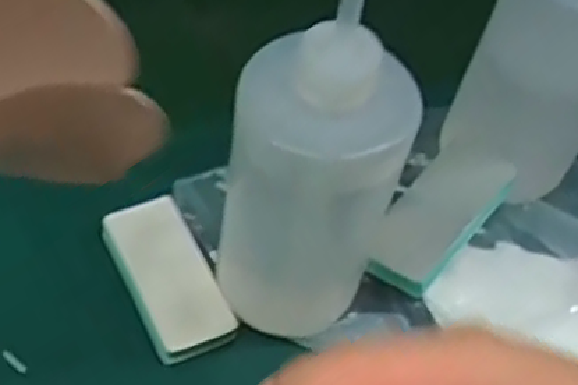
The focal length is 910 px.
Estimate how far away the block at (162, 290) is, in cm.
47.7
